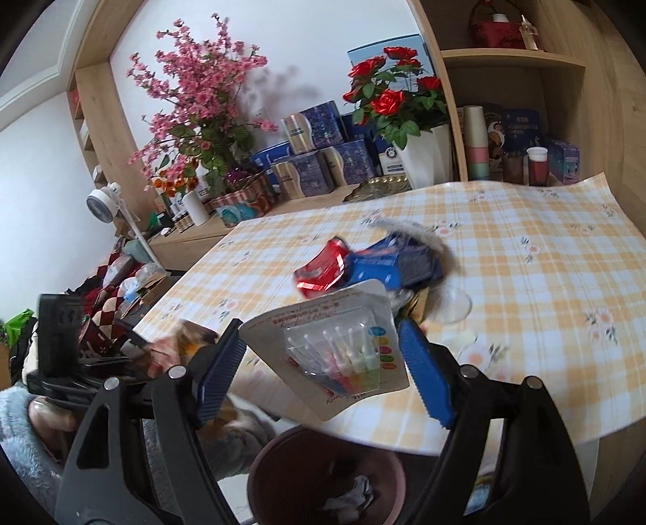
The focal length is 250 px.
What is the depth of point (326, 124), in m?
0.786
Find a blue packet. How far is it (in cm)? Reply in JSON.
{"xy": [378, 266], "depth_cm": 28.7}
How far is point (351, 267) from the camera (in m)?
0.327
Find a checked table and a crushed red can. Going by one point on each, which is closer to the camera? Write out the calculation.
Checked table: at (525, 259), depth ≈ 29.7 cm
Crushed red can: at (323, 266), depth ≈ 39.0 cm
Compare the depths: 29.7 < 39.0
Closer to the camera: checked table
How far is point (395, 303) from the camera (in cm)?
26.9
